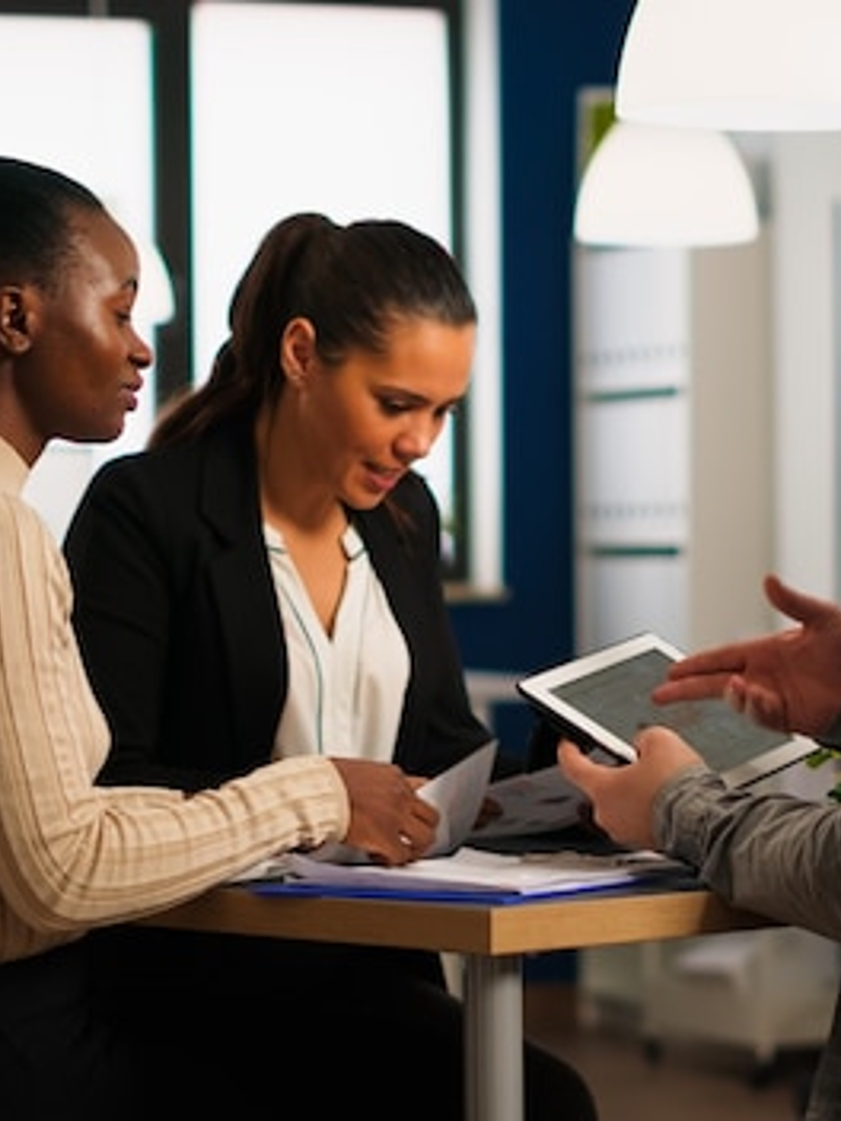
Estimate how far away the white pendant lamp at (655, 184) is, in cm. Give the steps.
Endpoints: (576, 195), (755, 195)
True size: about 31.1 cm
Size in pixels = 755 - 576 = 179 px
Focal length: about 2800 px
Distance from the camera = focal length * true size / size in pixels = 2800 * 31.1 / 179 = 486.5 cm
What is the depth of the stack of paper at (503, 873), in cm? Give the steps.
Endpoints: (277, 875), (688, 873)
True size: about 31.9 cm
Size in pixels = sqrt((688 - 277)^2 + (875 - 873)^2) = 411 px
Distance from the camera = focal length * true size / size in pixels = 2800 * 31.9 / 411 = 217.3 cm
